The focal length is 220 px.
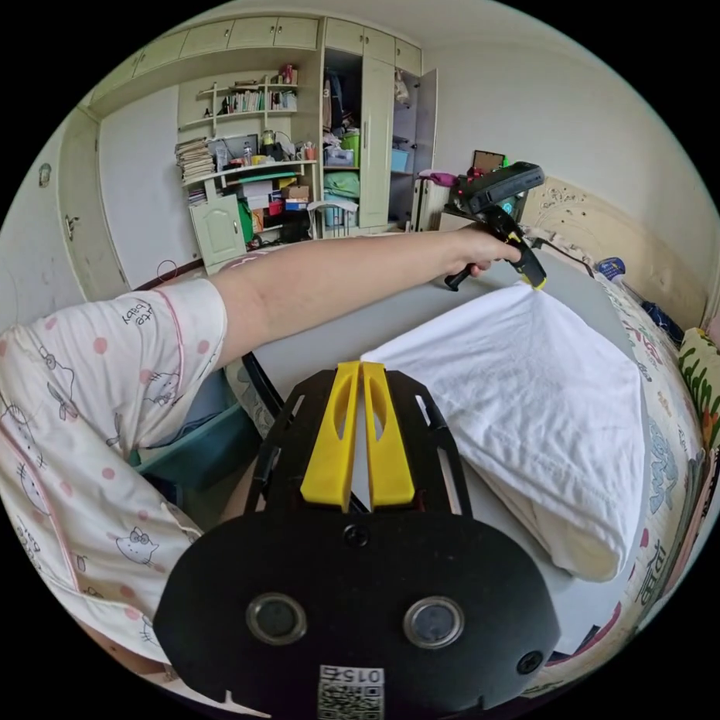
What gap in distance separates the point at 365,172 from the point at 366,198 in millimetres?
507

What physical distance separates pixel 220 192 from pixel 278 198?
3.656ft

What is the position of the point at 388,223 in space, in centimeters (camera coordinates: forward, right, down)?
(418.4, 62.0, -291.1)

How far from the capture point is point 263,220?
3.32 meters

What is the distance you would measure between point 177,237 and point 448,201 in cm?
481.0

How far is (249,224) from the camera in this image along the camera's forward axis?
3.13 meters

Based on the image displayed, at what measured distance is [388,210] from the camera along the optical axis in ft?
13.71

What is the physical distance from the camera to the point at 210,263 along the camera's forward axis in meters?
2.80

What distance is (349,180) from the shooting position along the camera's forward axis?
3223 mm

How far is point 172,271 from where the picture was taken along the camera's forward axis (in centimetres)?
304.4

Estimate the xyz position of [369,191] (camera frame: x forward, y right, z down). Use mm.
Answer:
(3487, 190, -3209)

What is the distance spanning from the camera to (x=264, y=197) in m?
3.02

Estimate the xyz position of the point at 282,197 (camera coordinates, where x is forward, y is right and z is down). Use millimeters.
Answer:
(3160, -1357, -2904)

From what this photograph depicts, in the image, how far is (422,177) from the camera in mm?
2986

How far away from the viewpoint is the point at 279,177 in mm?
2781

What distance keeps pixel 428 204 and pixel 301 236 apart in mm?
2206
